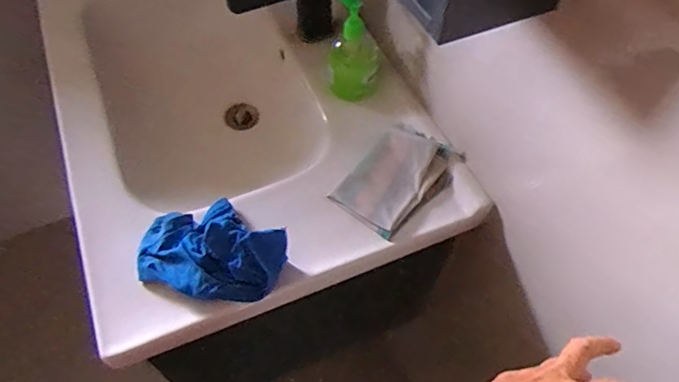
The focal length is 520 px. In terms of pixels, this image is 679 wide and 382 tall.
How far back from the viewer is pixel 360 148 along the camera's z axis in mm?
703

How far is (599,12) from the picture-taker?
1.388 ft

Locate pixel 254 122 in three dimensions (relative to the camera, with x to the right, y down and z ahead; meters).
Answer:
(-0.154, -0.125, 0.931)

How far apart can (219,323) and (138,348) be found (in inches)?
3.46

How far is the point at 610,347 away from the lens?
1.404ft

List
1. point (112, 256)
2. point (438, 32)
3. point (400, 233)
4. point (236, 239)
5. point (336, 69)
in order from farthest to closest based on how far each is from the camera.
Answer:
1. point (112, 256)
2. point (336, 69)
3. point (400, 233)
4. point (236, 239)
5. point (438, 32)

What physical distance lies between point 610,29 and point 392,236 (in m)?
0.317

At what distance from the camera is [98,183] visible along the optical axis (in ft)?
2.814

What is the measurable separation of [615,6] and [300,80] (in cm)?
55.9

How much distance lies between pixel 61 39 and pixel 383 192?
62.6cm

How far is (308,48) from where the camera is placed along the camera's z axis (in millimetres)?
854

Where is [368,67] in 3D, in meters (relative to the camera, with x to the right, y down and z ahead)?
(0.042, -0.178, 0.740)

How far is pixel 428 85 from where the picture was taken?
70.2 cm

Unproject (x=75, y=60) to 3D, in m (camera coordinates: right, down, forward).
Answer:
(-0.458, -0.226, 0.875)

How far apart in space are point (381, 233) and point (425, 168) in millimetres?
110

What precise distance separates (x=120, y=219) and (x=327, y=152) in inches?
15.85

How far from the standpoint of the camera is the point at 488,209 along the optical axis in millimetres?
648

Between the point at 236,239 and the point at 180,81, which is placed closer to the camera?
the point at 236,239

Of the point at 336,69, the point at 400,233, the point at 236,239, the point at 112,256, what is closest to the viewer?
the point at 236,239

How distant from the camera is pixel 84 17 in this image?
3.018ft

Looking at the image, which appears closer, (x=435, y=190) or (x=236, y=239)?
(x=236, y=239)

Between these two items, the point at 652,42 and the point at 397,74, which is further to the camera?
the point at 397,74

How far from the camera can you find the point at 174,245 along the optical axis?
1.950 ft
